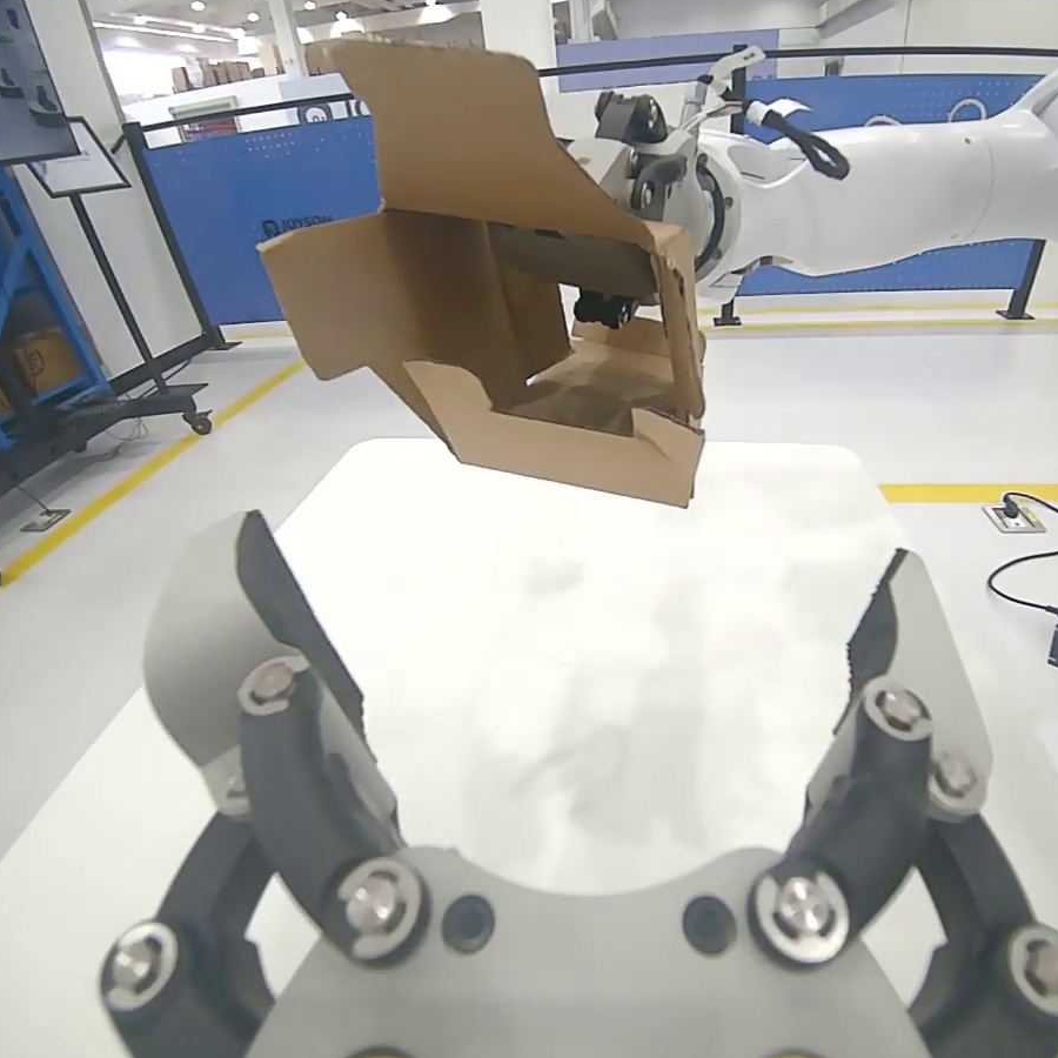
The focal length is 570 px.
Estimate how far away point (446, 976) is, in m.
0.054
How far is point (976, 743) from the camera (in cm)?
8.0
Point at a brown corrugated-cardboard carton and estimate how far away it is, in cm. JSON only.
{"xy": [435, 292], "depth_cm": 18.3}
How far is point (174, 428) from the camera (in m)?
2.347
